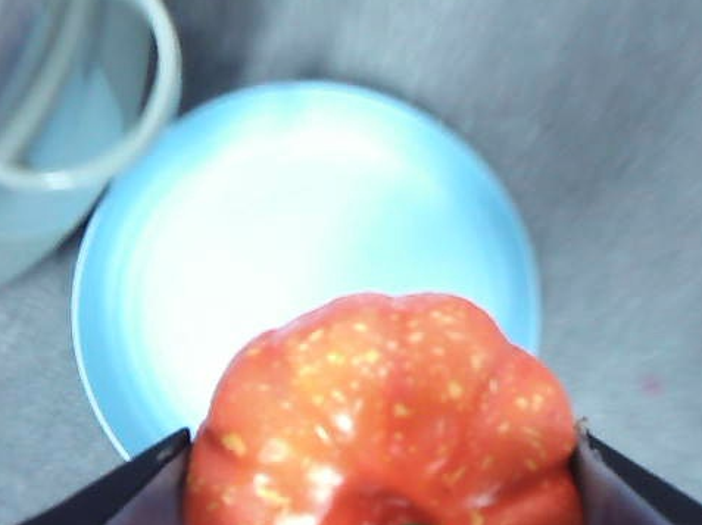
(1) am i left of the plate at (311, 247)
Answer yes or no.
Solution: no
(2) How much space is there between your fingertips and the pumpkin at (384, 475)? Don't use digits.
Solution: three centimetres
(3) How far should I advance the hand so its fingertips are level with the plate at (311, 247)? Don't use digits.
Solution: nineteen centimetres
